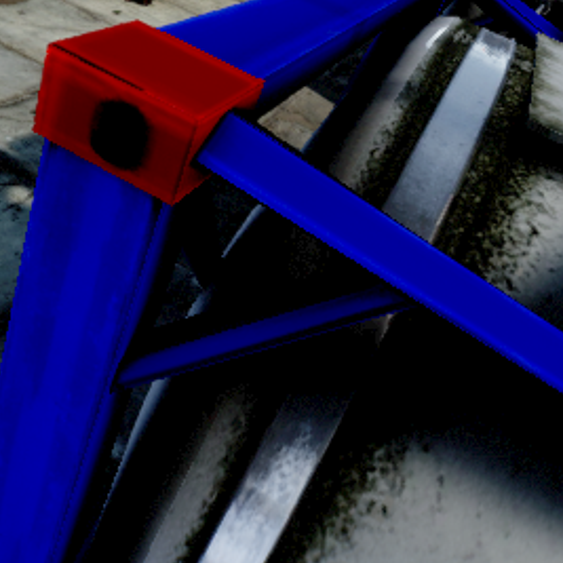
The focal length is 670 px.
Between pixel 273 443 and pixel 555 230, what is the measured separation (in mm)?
732

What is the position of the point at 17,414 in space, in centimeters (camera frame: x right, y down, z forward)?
(-47, 23, 122)

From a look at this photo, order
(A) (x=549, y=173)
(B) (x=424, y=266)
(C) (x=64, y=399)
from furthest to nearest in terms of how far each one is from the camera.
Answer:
1. (A) (x=549, y=173)
2. (C) (x=64, y=399)
3. (B) (x=424, y=266)

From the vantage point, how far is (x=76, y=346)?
109 cm

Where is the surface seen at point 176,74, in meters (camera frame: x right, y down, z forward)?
(-0.14, -0.28, 0.89)

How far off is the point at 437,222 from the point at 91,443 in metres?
0.79

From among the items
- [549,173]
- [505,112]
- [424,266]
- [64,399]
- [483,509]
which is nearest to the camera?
[424,266]

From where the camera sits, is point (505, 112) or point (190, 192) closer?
point (190, 192)

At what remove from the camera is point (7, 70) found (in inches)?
279

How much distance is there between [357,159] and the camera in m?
1.44

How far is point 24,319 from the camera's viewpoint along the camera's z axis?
1.10 meters

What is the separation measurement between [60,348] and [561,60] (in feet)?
6.34

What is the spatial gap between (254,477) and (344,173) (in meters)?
0.64

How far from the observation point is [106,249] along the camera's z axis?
969 mm

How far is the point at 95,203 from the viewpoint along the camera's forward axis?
94 cm

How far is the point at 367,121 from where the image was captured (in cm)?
153

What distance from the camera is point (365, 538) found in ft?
4.36

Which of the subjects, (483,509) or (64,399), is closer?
(64,399)

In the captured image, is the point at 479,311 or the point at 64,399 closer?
the point at 479,311

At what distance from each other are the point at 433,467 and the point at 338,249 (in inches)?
22.6

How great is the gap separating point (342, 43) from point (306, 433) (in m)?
0.83

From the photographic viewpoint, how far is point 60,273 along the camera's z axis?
1.02 metres

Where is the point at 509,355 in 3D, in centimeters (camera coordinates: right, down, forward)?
(32, 10, 99)
